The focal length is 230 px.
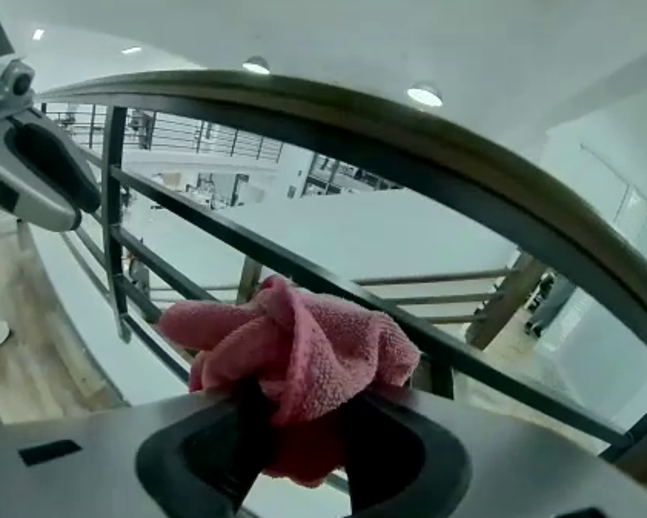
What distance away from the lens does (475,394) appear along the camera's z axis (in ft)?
4.509

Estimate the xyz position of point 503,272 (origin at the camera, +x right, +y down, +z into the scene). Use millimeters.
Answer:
(1303, 93, 1490)

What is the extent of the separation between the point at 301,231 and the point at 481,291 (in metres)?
1.529

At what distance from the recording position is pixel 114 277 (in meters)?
0.559

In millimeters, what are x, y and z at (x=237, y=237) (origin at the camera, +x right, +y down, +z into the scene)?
(-131, -33, 341)

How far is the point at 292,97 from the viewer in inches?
8.96

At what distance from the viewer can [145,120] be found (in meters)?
3.790

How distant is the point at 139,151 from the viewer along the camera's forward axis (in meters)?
3.776

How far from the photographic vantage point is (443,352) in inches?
10.61

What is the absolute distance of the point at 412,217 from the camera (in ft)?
5.518

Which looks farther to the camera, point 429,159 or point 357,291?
point 357,291

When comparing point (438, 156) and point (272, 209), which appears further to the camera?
point (272, 209)

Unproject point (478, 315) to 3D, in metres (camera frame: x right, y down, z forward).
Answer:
(1.203, 0.429, 1.624)

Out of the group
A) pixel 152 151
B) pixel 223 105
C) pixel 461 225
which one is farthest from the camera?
pixel 152 151

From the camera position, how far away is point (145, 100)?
317 mm

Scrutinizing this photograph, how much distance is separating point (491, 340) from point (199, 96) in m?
2.106

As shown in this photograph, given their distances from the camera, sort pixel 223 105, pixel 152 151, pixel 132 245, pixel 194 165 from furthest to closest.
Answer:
pixel 194 165 → pixel 152 151 → pixel 132 245 → pixel 223 105

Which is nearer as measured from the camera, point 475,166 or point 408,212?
point 475,166

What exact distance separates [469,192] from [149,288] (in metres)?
4.292

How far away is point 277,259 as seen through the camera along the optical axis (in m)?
0.324

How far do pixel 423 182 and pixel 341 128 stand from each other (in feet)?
0.323

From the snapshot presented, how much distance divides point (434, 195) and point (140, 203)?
6476 millimetres

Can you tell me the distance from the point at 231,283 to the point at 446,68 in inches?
210.55
